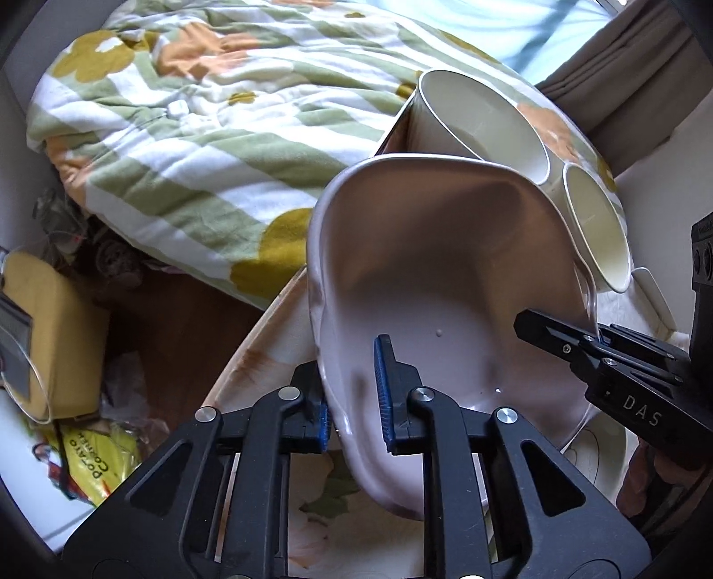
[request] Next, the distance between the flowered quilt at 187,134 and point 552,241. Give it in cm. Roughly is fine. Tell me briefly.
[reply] Somewhere around 51 cm.
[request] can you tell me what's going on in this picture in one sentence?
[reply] a black gripper has its jaws at the rim of a pinkish squarish dish above a floral tray, with cream containers and a bed with striped, flowery bedding behind it.
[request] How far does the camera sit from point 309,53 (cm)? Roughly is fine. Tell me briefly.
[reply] About 47 cm.
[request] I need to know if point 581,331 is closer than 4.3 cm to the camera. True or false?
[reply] False
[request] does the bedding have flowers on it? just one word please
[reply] yes
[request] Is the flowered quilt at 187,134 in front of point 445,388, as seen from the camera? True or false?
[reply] False
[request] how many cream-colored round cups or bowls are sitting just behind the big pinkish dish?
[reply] two of them
